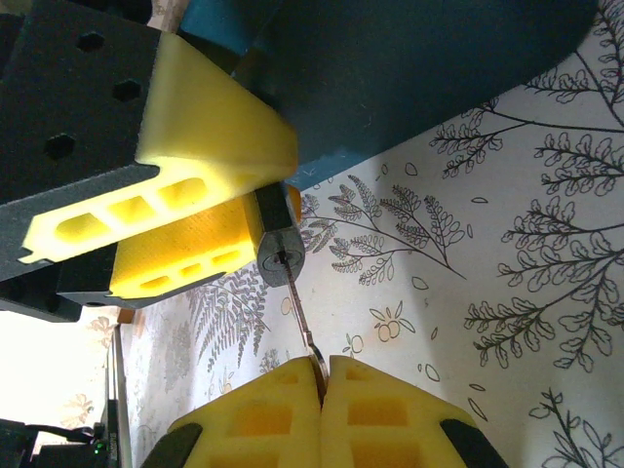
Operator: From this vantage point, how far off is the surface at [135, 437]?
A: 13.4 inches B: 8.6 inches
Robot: A: 13.4 inches
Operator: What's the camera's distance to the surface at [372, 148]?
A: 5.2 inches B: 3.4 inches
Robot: A: 5.2 inches
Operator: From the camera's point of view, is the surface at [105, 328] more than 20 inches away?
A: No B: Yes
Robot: B: Yes
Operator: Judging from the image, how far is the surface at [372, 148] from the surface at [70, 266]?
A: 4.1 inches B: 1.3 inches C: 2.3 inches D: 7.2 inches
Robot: A: 4.1 inches
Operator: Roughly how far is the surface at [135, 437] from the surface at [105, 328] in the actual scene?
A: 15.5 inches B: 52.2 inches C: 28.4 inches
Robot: A: 15.5 inches
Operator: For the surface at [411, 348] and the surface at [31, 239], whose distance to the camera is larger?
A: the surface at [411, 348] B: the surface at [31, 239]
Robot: A: the surface at [411, 348]
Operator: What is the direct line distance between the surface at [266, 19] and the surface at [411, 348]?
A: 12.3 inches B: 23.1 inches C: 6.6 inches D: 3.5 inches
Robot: D: 3.5 inches
